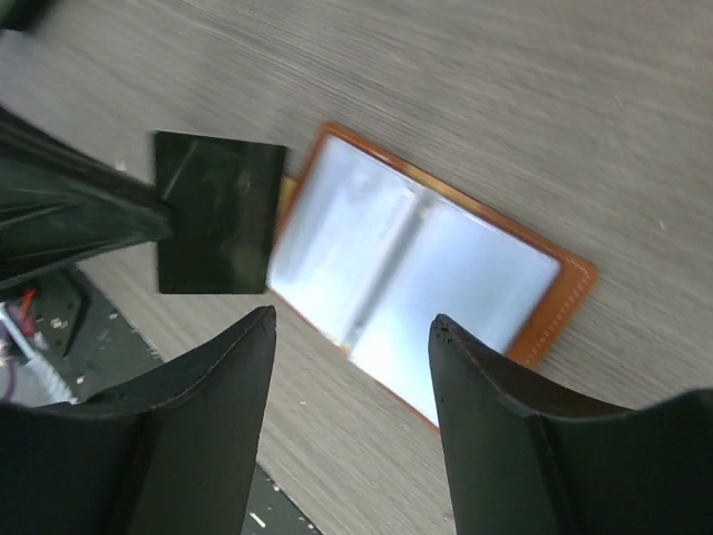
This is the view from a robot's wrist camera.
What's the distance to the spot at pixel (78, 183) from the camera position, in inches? Roughly 6.4 inches.
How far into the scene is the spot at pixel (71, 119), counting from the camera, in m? Roughly 0.372 meters.
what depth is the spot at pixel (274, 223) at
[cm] Roughly 20.2 centimeters.
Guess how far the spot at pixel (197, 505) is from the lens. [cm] Roughly 7.9 centimeters.
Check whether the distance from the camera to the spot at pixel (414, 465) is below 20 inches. Yep.
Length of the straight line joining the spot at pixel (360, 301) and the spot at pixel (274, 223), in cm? Roughly 5.9 centimeters.
